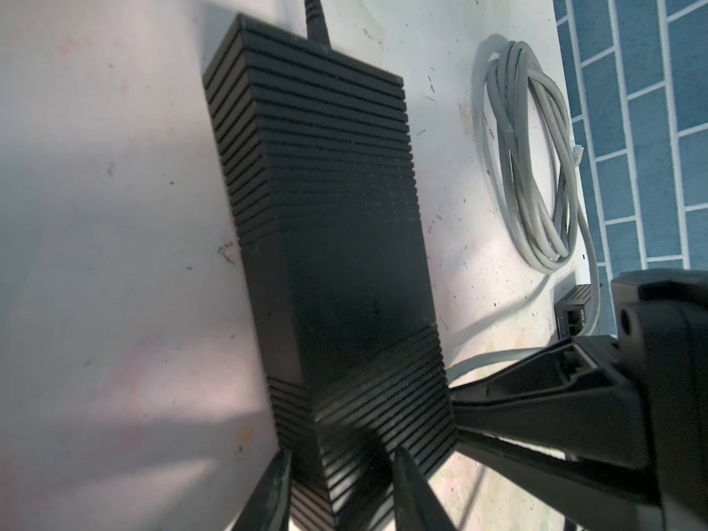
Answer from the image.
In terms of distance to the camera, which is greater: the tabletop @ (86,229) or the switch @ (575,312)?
switch
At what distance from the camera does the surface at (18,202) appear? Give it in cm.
6.3
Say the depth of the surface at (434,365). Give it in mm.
116
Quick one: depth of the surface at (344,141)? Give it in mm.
100
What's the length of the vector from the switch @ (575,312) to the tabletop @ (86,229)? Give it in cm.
37.3
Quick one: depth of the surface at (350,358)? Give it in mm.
90
